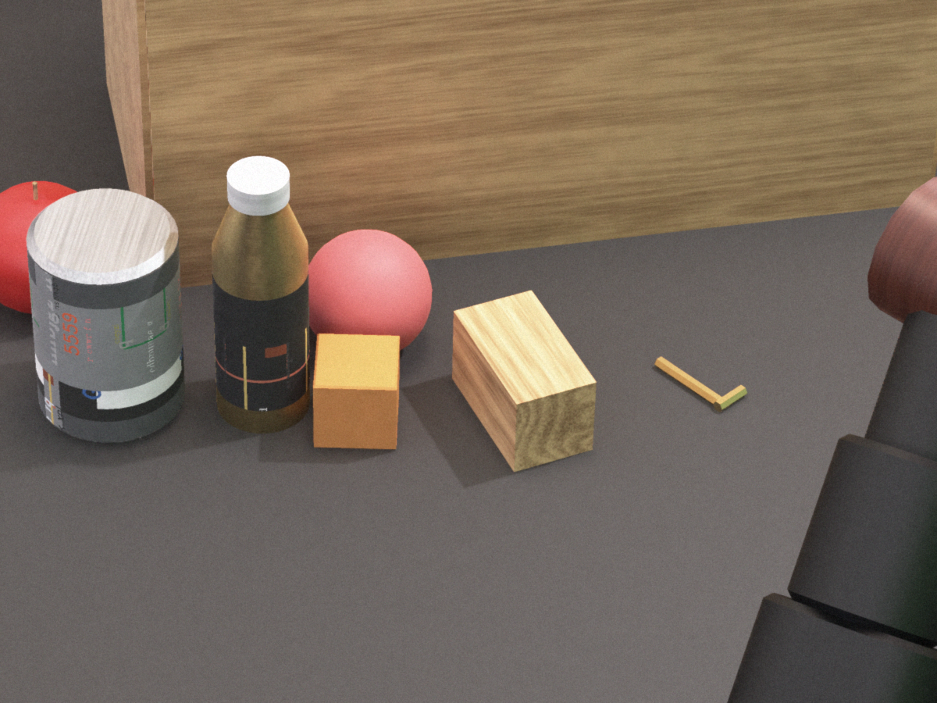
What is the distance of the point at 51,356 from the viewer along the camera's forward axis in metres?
1.753

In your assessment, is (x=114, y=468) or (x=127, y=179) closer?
(x=114, y=468)

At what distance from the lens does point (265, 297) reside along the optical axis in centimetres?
173.3

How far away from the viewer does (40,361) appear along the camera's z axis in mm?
1768

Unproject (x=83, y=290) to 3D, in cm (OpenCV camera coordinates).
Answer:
(-18.5, -2.9, 171.4)

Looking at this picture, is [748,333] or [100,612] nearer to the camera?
[100,612]

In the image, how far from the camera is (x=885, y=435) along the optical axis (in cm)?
131.0

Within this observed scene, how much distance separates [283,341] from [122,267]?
0.304ft

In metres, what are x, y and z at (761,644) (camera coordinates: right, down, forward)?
(0.108, 0.108, 1.315)

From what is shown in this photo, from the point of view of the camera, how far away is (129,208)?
1.749 meters

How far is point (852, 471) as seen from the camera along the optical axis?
4.284ft

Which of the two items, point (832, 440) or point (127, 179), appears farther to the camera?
point (127, 179)

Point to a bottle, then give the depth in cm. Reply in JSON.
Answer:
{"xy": [261, 302], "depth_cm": 173.4}

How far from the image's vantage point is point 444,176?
6.114 feet

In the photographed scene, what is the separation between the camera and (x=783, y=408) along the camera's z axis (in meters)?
1.812

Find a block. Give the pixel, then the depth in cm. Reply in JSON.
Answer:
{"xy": [523, 380], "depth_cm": 175.6}

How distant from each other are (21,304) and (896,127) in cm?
47.4

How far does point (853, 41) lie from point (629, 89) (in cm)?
12.1

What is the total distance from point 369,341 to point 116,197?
145mm
